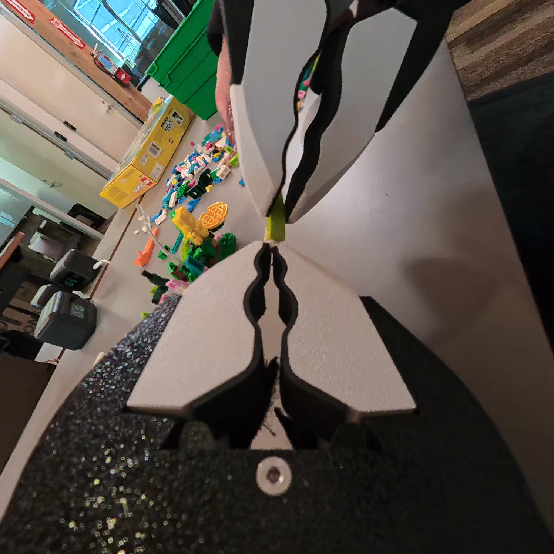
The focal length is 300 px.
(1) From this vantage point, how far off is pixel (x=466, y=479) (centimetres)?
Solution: 5.4 centimetres
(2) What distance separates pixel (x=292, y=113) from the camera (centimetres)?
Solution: 11.7 centimetres
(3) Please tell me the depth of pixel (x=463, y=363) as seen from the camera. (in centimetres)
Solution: 11.8 centimetres
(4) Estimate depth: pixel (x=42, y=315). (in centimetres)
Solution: 42.5 centimetres
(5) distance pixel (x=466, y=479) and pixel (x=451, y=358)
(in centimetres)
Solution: 7.6 centimetres
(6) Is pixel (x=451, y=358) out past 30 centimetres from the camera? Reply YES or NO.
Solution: NO
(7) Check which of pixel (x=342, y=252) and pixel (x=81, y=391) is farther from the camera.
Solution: pixel (x=342, y=252)
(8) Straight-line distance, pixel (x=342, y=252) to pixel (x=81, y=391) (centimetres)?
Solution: 15.1 centimetres
